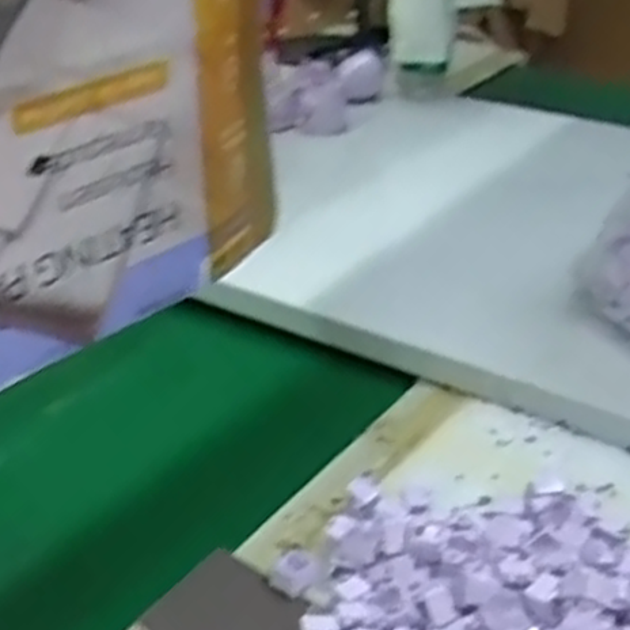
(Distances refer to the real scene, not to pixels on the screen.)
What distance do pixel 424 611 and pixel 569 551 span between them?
0.087 meters

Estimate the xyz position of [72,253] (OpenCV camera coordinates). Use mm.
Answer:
(-89, -23, 357)

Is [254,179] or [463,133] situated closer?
[254,179]

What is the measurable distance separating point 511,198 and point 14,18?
91.2cm

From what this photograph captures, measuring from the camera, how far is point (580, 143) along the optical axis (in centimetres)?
113.5

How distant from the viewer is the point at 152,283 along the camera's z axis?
391 mm

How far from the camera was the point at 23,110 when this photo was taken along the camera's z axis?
322 millimetres

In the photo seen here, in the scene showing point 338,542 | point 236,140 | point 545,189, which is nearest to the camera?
point 236,140

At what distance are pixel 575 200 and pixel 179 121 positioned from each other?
81.9 cm

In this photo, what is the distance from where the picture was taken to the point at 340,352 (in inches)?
31.53

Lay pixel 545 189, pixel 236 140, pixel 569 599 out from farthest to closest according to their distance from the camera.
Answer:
1. pixel 545 189
2. pixel 569 599
3. pixel 236 140

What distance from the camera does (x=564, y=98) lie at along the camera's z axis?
1571 millimetres

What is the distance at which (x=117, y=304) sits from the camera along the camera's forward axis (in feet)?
1.259

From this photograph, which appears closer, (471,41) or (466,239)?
(466,239)

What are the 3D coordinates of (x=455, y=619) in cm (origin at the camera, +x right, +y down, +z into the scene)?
(7.3, 16.1, 52.7)

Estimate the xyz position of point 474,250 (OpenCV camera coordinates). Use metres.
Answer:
(0.183, -0.074, 1.166)

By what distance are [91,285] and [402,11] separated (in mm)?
942

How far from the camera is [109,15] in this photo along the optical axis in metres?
0.340

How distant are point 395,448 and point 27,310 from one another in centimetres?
40.2

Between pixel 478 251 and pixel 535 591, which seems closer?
pixel 535 591

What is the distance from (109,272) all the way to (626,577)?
345mm

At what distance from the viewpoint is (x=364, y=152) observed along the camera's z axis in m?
1.184

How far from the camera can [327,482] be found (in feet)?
2.175
